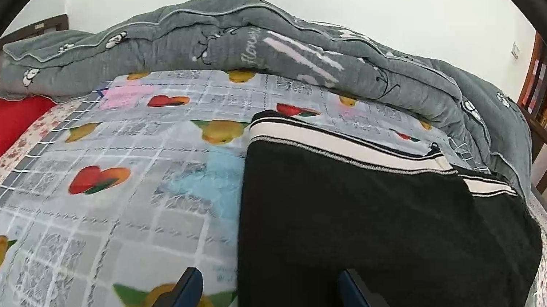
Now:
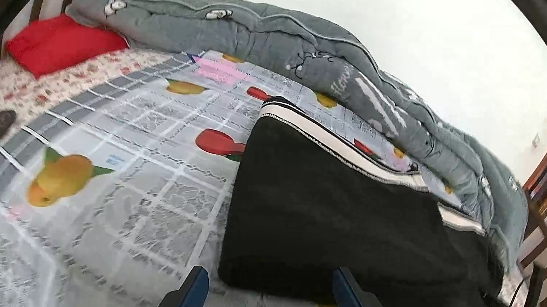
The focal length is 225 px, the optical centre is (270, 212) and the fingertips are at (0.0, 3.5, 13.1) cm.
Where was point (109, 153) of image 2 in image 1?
[16, 226]
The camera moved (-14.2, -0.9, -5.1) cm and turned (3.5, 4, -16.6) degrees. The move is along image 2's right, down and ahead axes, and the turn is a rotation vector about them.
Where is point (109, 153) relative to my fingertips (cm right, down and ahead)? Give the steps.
In image 1: (16, 226)
Lens distortion: too large to triangulate
Depth: about 15.1 cm
Right of the camera: about -13.8 cm
Down from the camera: about -5.1 cm
From the fingertips = (right, down, depth) - fingertips = (-13.8, -5.1, 15.1) - (0.0, 3.5, 13.1) = (-13.8, -8.6, 2.0) cm
Between the fingers? no
